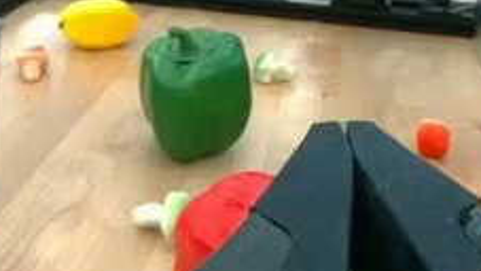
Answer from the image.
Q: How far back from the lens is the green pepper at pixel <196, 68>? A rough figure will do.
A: ~44 cm
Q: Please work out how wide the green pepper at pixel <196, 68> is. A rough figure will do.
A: ~7 cm
